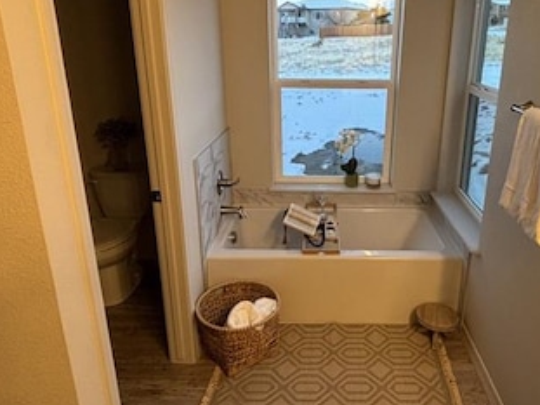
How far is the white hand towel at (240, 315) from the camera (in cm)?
211.3
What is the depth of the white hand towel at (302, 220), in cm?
256.4
